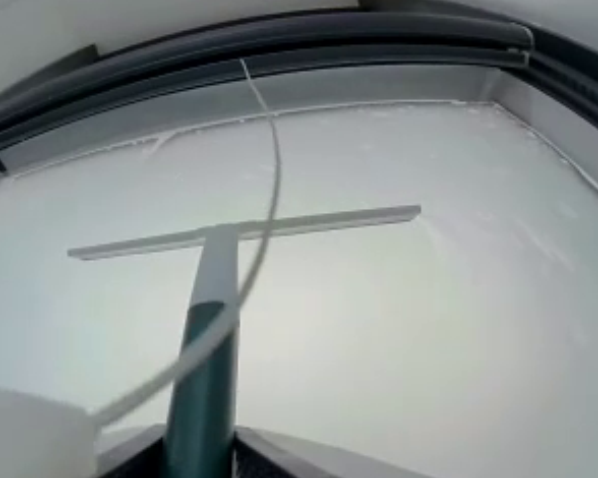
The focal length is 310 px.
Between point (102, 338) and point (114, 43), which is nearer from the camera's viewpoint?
point (102, 338)

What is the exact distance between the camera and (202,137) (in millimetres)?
352

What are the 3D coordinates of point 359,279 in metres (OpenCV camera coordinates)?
(0.037, 0.024, 0.191)

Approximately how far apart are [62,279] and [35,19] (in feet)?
3.697

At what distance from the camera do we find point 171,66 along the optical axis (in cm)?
30.6

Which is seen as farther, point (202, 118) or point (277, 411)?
point (202, 118)

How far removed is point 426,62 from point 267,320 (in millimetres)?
352

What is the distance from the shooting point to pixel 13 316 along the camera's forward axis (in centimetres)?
16.2

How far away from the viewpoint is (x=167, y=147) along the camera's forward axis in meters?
0.342

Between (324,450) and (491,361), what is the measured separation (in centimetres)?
9.9

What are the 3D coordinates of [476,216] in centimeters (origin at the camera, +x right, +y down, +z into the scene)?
(13.7, -1.9, 23.7)

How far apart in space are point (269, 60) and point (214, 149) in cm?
11.2

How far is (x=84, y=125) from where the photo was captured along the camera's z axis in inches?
12.81

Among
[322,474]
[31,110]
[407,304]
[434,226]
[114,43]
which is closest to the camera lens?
[322,474]

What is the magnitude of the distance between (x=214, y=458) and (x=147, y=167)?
310 millimetres

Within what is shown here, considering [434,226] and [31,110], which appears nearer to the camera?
[434,226]

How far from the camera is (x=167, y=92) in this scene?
0.315 metres

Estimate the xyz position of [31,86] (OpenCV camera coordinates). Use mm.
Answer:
(-560, -375, 496)

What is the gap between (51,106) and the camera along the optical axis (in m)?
0.288

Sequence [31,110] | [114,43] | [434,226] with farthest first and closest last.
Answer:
[114,43], [31,110], [434,226]

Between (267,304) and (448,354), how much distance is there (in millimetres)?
102

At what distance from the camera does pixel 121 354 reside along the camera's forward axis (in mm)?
147

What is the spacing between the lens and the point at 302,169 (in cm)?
28.5
